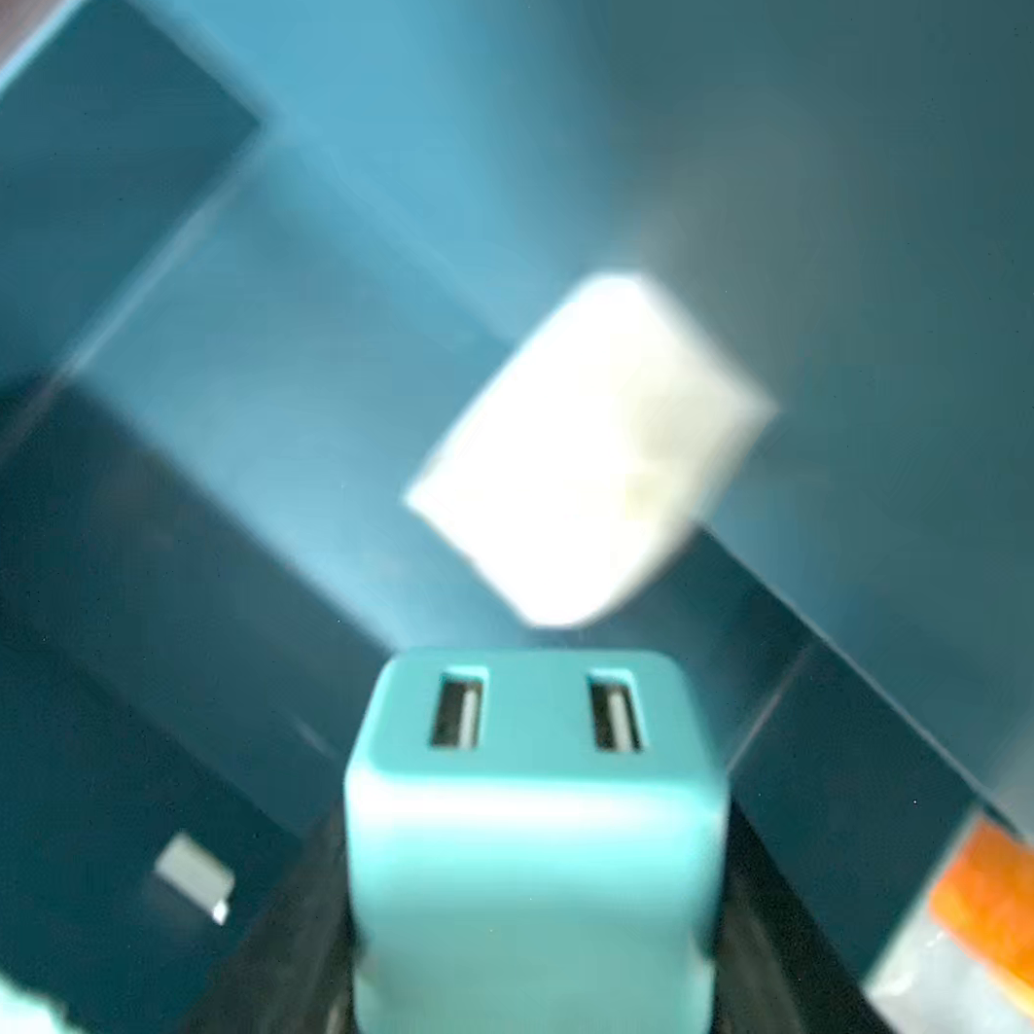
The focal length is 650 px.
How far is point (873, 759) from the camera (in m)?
0.121
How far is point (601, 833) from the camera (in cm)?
6.6
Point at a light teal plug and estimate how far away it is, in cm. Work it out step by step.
Position in the image: (538, 784)
Opposite edges: (347, 841), (724, 841)
Apparent size = 724 - 347 = 377 px
Actual size ~ 3.9 cm
Depth = focal length * actual size / apparent size = 650 * 3.9 / 377 = 6.7 cm
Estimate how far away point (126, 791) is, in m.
0.127
